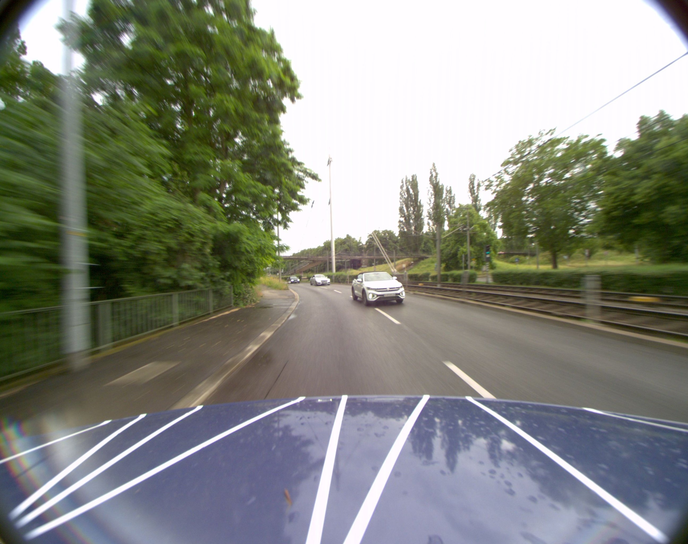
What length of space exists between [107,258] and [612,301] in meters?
18.3

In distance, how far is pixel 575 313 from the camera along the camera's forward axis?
790 centimetres

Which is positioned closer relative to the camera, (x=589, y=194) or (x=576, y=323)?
(x=576, y=323)

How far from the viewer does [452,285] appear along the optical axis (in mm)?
23607

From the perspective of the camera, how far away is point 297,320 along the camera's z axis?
8.84 metres

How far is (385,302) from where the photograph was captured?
12497 mm

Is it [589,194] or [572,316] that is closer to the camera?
[572,316]

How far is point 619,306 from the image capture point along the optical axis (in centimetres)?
906

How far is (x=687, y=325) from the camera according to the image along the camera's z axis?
5.56 meters

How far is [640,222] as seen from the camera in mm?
17368

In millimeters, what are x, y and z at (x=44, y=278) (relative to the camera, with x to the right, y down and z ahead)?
(-4392, 52, 3530)

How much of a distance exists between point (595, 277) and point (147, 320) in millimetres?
19153

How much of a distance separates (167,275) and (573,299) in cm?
1590

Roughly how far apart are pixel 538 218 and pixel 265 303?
95.7ft

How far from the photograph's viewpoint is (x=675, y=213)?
15.6 metres

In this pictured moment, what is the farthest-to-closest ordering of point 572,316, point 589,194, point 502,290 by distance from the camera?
point 589,194
point 502,290
point 572,316

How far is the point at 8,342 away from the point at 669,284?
61.7 ft

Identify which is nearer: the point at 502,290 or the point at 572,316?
the point at 572,316

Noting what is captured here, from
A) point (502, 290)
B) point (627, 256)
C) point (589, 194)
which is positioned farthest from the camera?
point (627, 256)

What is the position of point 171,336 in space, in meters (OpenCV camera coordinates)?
(-4.60, 1.64, 6.39)

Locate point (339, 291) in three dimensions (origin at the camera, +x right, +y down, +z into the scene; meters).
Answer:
(-0.50, 1.44, 20.37)

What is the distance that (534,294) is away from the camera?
14361 millimetres

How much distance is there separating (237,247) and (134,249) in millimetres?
3298
